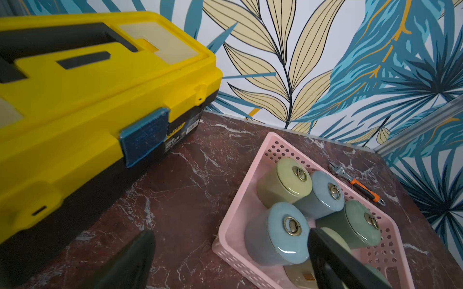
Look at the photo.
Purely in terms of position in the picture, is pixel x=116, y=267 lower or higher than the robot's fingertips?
lower

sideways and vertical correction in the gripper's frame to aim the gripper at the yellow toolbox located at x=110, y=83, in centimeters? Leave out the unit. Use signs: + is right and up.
-11.9, 6.6

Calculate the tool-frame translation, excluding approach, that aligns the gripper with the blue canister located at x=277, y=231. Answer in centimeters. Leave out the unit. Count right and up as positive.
6.7, -12.3

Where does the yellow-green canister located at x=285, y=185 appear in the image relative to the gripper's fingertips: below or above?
above

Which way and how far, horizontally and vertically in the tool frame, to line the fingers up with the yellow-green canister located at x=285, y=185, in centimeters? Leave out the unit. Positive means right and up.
9.8, -10.7

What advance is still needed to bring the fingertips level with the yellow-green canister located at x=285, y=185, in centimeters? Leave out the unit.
16.8

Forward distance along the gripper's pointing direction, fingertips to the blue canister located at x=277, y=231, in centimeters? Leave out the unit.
9.3

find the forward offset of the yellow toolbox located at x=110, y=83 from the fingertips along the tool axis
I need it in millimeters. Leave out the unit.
105

